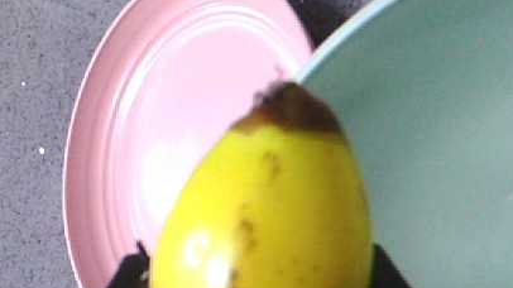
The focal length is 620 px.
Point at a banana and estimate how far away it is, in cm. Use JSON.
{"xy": [260, 268], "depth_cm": 8.2}
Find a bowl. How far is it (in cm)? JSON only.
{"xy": [473, 85], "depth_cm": 16.3}
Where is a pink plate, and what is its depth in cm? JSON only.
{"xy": [210, 32], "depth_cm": 32.8}
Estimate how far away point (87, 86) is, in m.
0.373
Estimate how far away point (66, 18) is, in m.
0.467
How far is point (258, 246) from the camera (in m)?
0.083
